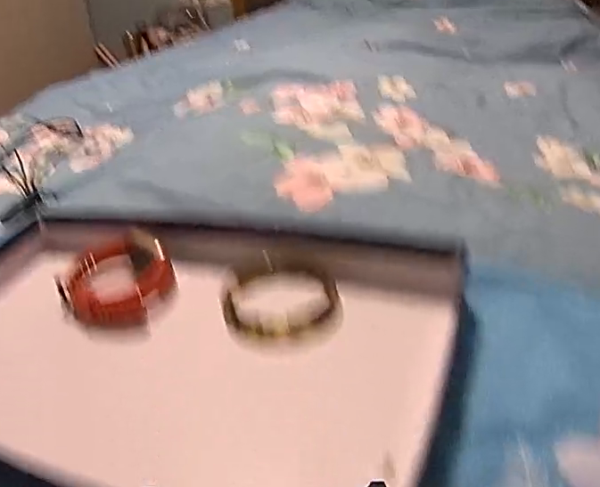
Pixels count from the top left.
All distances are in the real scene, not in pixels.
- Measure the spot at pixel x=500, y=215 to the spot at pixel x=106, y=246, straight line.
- 359 mm.
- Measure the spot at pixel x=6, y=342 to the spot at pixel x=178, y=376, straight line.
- 122 mm.
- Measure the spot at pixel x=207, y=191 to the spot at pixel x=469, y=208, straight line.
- 260 mm.
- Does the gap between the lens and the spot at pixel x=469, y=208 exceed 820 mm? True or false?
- False.
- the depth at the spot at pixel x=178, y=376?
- 248 mm.
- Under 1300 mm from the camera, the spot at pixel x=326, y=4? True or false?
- False.
